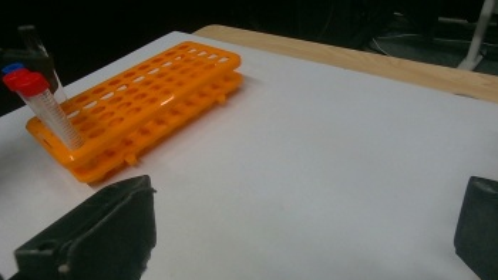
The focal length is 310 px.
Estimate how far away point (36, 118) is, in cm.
35.0
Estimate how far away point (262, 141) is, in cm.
34.7
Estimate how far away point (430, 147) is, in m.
0.305
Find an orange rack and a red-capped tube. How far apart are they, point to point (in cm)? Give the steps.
Orange rack: pixel (143, 99), depth ≈ 35.3 cm
Red-capped tube: pixel (42, 107), depth ≈ 26.5 cm
Gap in the image plane ≈ 5.8 cm
Depth gap = 35.3 - 26.5 = 8.8 cm
Total distance = √(gap in the image plane² + depth gap²) = √(5.8² + 8.8²) = 10.5 cm
